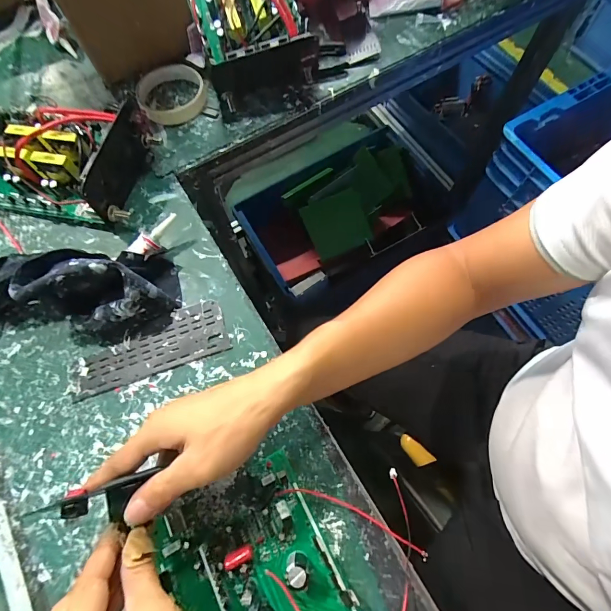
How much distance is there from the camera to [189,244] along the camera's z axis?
0.40 meters

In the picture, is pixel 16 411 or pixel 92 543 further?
pixel 16 411

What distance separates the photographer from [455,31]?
50.4cm

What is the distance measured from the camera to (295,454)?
0.32m

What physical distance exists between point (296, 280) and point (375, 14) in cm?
61.6

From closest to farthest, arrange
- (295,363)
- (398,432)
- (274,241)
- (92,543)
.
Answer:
(295,363) → (92,543) → (398,432) → (274,241)

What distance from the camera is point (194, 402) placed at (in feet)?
0.83

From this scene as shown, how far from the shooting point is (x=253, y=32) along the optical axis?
44.5cm

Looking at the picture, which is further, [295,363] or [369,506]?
[369,506]

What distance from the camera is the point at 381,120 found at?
1137 mm

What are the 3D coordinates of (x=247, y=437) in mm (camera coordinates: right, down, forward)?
(-38, 87, 236)

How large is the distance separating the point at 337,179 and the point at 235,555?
2.979 feet

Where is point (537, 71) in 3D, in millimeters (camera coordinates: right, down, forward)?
(484, -488, 749)

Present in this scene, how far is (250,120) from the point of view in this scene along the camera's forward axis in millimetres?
455

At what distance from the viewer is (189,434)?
234mm

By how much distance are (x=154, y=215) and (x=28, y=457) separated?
0.27 metres

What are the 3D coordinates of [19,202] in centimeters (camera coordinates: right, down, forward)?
(-32.3, -11.6, 40.7)

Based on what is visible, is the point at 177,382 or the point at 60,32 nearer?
the point at 177,382

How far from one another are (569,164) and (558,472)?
69.9 centimetres

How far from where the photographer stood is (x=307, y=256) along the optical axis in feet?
3.32

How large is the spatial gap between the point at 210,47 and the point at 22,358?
41.4 centimetres

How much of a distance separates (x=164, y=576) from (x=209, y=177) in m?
0.43

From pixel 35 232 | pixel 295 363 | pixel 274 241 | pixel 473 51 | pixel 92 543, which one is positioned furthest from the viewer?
pixel 274 241
